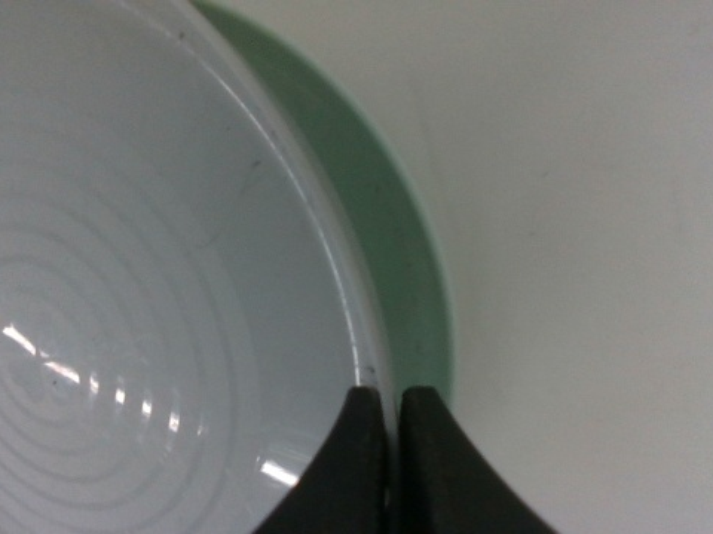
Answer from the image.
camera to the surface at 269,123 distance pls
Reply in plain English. Maybe 7.1 inches.
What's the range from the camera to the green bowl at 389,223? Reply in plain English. The camera is 7.4 inches from the green bowl at 389,223.
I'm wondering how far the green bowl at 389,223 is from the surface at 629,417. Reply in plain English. Straight line: 3.2 inches.
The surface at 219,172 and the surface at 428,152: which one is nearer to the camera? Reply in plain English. The surface at 219,172 is nearer the lens.
